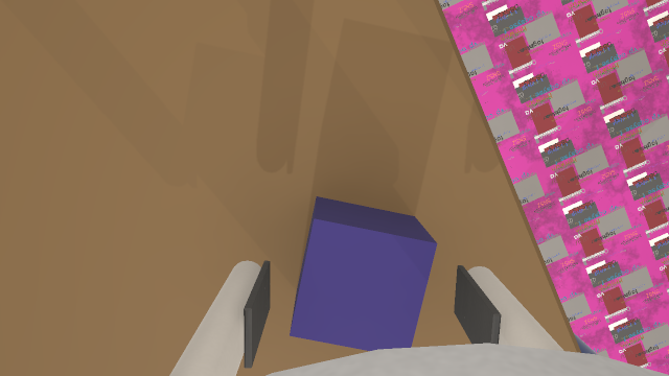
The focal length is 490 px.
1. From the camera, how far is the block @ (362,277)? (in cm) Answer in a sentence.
It's 13.3 cm away.
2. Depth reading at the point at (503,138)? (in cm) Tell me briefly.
Looks like 105.9 cm.
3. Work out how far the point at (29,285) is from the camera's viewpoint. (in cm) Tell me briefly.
Roughly 16.7 cm from the viewpoint.
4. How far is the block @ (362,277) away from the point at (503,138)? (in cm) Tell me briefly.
100.1 cm
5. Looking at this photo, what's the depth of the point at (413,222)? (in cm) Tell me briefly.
About 15.4 cm from the camera.
